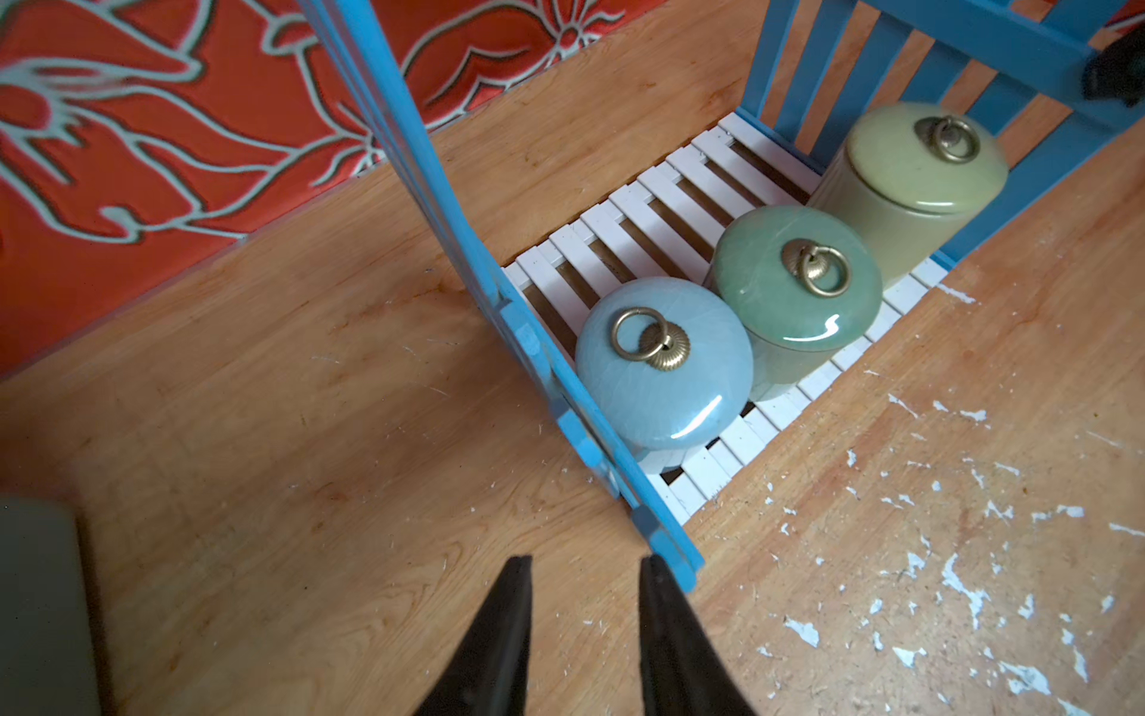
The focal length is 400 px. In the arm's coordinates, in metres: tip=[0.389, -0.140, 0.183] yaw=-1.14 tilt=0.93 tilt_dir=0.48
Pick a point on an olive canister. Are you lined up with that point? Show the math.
Olive canister: at (916, 172)
Spot straight below the gripper: (597, 565)
Gap right in the image ~ 0.172 m
Gap up in the image ~ 0.171 m
Image right, in the arm's axes = (cos(yaw), sin(yaw)) = (cos(-1.14), sin(-1.14)) = (0.418, -0.909)
Image up, in the arm's axes = (-sin(yaw), cos(yaw)) = (0.909, 0.418)
Move = gap right * image right + gap up * image up = 0.172 * (0.418, -0.909) + 0.171 * (0.909, 0.418) = (0.227, -0.085) m
Goal = tip + move = (0.389, -0.140) + (0.227, -0.085) = (0.616, -0.225) m
Distance to move = sqrt(0.227**2 + (-0.085)**2) = 0.242 m
Lined up (within 0.02 m)? 0.242 >= 0.02, so no
